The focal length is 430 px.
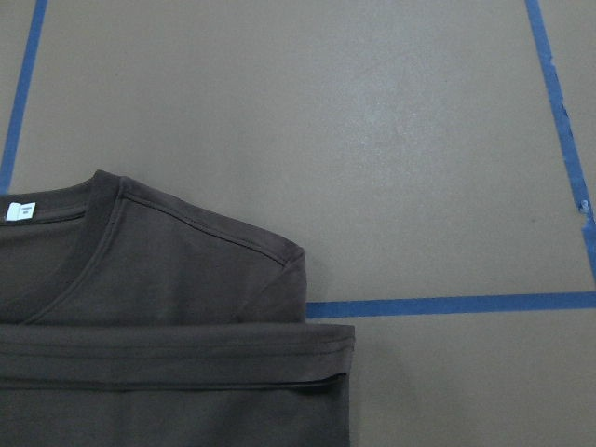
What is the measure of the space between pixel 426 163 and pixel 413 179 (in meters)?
0.015

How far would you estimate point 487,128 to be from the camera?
302 millimetres

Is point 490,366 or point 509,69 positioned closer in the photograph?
point 490,366

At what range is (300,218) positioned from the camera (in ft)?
0.945

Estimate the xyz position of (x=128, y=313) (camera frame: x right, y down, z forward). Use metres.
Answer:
(-0.108, 0.058, 0.271)

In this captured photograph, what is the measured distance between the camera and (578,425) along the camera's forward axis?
0.239 m

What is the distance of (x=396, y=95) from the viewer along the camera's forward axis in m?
0.315

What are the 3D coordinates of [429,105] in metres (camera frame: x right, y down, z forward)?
(0.094, -0.084, 0.310)

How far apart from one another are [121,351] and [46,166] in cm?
14.8

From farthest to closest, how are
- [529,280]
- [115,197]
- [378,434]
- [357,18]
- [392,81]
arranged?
[357,18]
[392,81]
[115,197]
[529,280]
[378,434]

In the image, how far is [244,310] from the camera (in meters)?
0.266

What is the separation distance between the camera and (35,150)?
31.5 centimetres

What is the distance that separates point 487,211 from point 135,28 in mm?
303

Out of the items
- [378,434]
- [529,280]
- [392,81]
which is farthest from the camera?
[392,81]

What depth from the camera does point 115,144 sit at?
313 mm

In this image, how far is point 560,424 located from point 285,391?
15.6cm

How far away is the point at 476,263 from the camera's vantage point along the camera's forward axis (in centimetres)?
27.2

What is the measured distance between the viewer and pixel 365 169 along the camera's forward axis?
29.7 cm

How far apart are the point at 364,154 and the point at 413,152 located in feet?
0.110

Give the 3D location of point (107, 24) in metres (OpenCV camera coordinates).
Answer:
(-0.156, -0.161, 0.350)

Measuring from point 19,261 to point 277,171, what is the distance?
183 millimetres

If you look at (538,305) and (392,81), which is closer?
(538,305)
